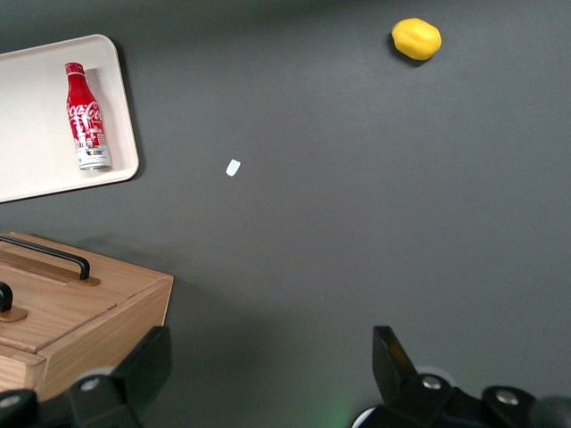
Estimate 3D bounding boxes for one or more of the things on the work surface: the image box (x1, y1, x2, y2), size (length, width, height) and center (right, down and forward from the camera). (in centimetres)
yellow lemon: [392, 18, 442, 61], [8.0, 5.6, 4.4], [21.8, -29.3, 57.8] cm

